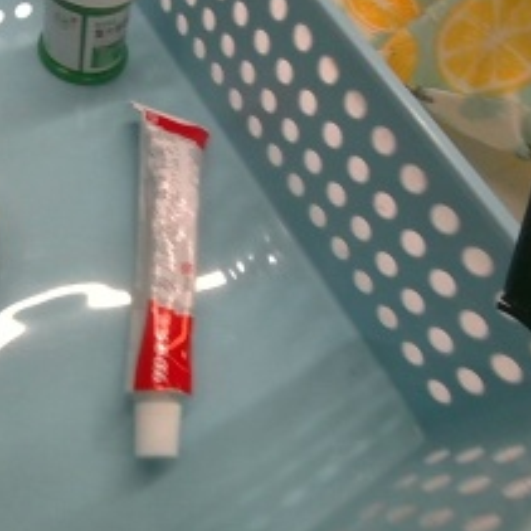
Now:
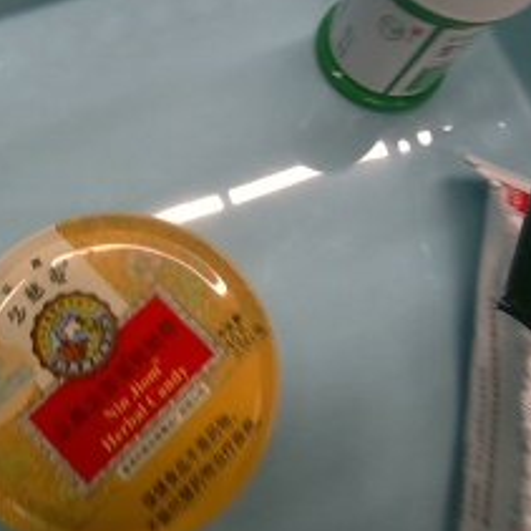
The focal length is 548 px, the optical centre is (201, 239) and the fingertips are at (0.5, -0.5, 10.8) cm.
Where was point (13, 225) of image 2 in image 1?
out of view
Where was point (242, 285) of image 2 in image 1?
out of view
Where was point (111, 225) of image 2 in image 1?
out of view
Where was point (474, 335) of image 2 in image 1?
[139, 205]
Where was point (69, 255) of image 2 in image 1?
out of view
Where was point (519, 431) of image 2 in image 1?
[151, 242]
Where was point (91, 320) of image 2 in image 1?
out of view
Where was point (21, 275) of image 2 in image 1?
out of view
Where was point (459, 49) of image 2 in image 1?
[109, 32]
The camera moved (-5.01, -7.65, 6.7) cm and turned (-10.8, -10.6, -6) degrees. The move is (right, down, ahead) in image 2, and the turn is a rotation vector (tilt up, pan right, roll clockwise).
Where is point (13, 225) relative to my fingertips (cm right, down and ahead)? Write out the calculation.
In image 1: out of view, so can't triangulate
Depth by eye ≈ 14.3 cm
Right of the camera = (x - centre x) * depth / focal length = (13 - 201) * 14.3 / 548 = -4.9 cm
Down from the camera = (y - centre y) * depth / focal length = (225 - 239) * 14.3 / 548 = -0.4 cm
Offset = (right, down, depth) - fingertips = (-4.9, -0.4, 14.3) - (0.5, -0.5, 10.8) = (-5.4, 0.1, 3.5) cm
If I closed now, would that point be between the fingertips? no
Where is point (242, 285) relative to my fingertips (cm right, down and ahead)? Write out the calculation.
In image 1: out of view, so can't triangulate
Depth by eye ≈ 12.0 cm
Right of the camera = (x - centre x) * depth / focal length = (242 - 201) * 12.0 / 548 = 0.9 cm
Down from the camera = (y - centre y) * depth / focal length = (285 - 239) * 12.0 / 548 = 1.0 cm
Offset = (right, down, depth) - fingertips = (0.9, 1.0, 12.0) - (0.5, -0.5, 10.8) = (0.4, 1.5, 1.2) cm
If I closed now, would that point be between the fingertips? maybe
